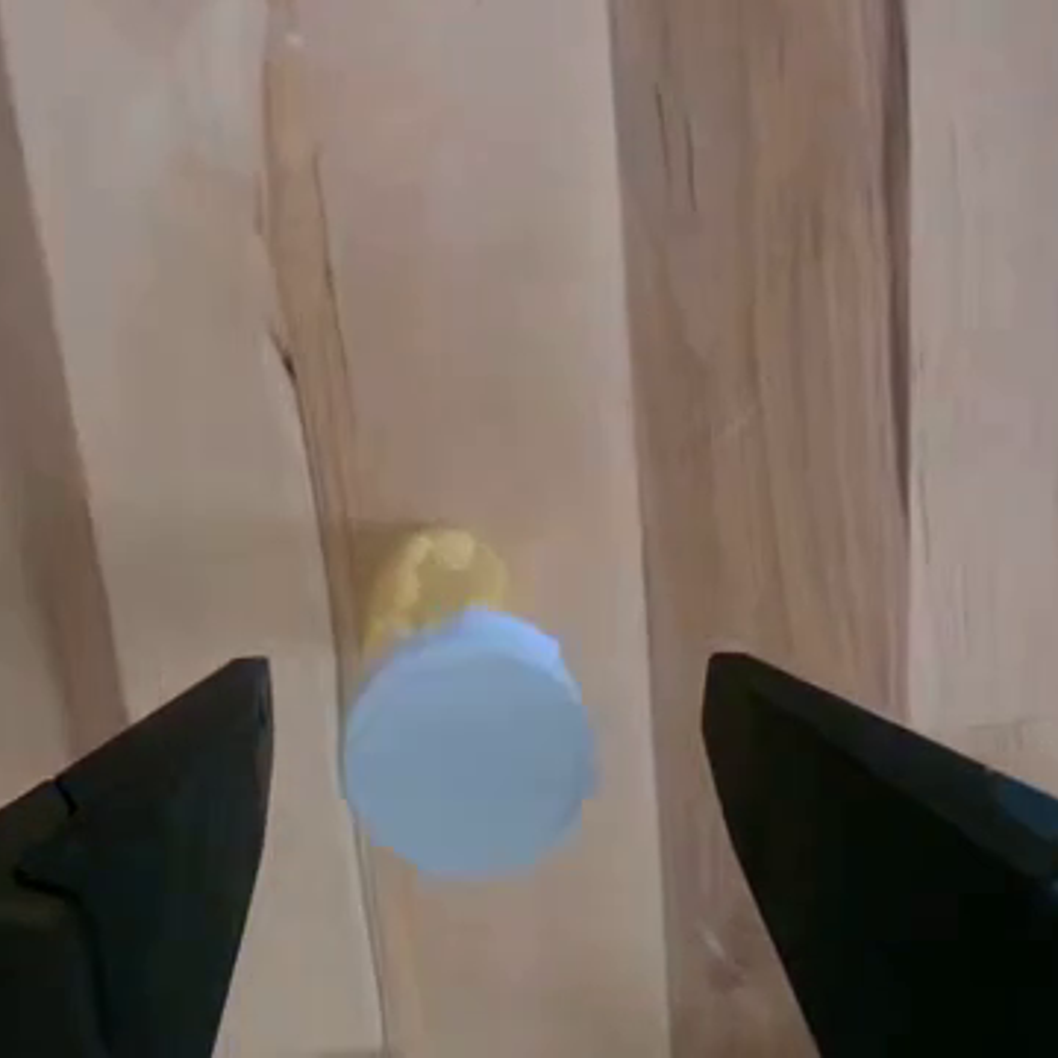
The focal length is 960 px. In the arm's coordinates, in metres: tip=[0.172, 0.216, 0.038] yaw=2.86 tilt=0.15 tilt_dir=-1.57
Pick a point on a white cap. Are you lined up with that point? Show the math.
White cap: pixel (462, 721)
Spot straight below the gripper: (505, 692)
Error right in the picture ≈ -0.005 m
Error up in the picture ≈ 0.003 m
Picture right, in the arm's axes = (cos(yaw), sin(yaw)) = (cos(2.86), sin(2.86)) = (-0.961, 0.278)
Picture up, in the arm's axes = (-sin(yaw), cos(yaw)) = (-0.278, -0.961)
Move = error right × picture right + error up × picture up = -0.005 × (-0.961, 0.278) + 0.003 × (-0.278, -0.961) = (0.004, -0.004) m
New position = tip + move = (0.172, 0.216) + (0.004, -0.004) = (0.176, 0.212) m
Distance to move = √(0.004² + (-0.004)²) = 0.006 m
Lined up (within 0.02 m)? 0.006 < 0.02, so yes
